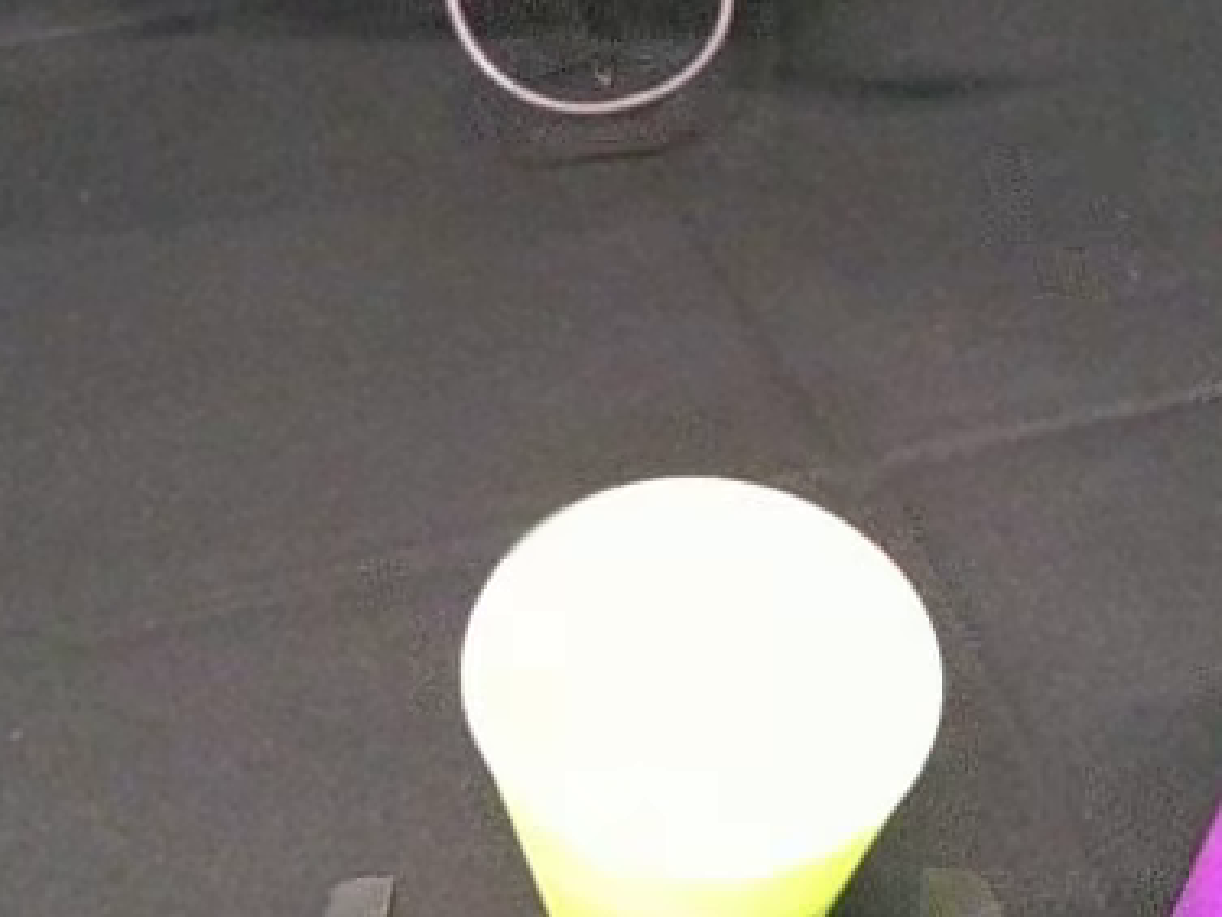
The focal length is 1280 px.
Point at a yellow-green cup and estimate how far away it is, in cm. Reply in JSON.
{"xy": [625, 733], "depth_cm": 17.0}
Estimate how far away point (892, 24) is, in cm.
43.7
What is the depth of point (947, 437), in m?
0.31
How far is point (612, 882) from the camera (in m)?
0.16
